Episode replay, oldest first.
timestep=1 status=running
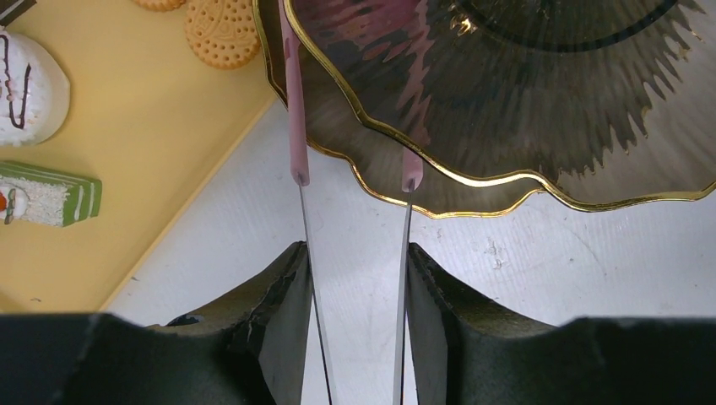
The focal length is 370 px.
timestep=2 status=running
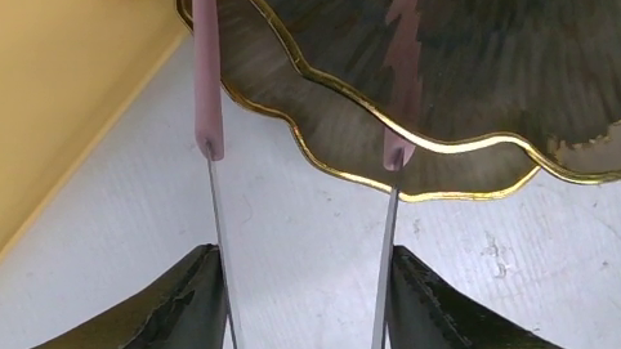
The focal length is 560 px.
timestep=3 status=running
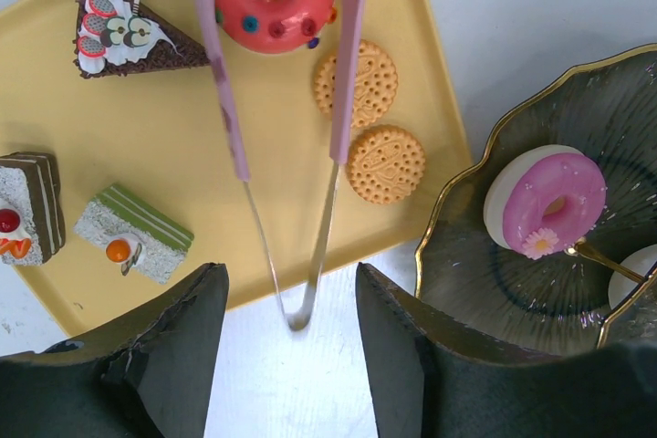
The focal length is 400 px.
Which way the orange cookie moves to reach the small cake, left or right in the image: left.
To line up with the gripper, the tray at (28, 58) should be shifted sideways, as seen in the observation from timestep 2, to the right.
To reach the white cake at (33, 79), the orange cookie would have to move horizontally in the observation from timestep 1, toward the left.
